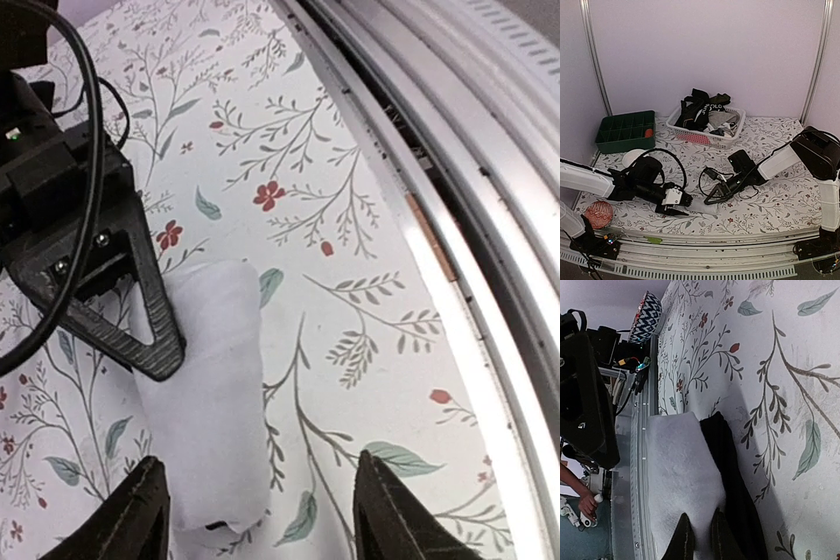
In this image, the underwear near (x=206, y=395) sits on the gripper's left.
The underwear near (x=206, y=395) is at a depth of 0.15 m.
